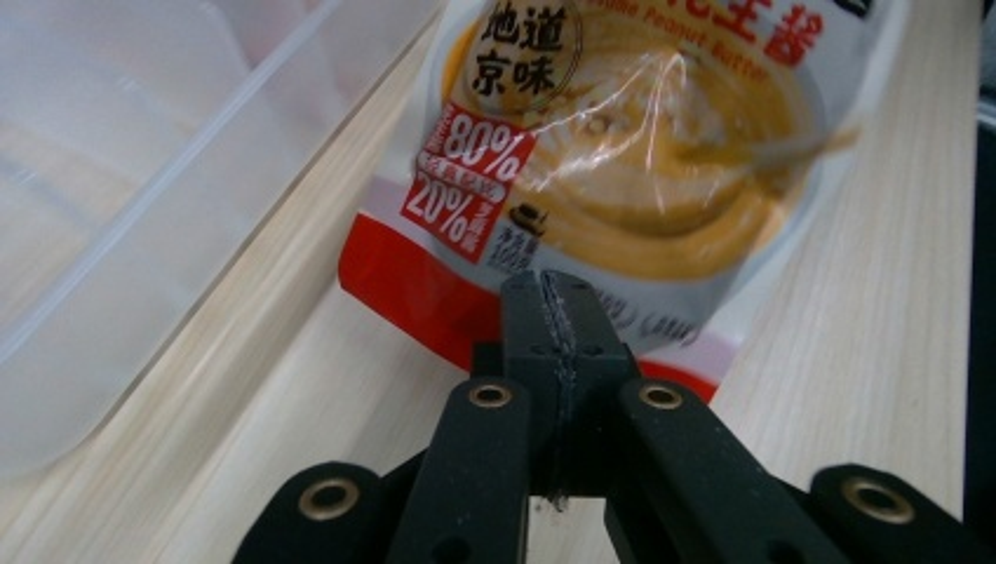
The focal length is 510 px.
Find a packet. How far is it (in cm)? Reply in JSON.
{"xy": [621, 149], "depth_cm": 11.5}
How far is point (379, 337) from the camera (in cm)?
15.1
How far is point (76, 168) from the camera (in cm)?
16.7
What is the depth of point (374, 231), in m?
0.110
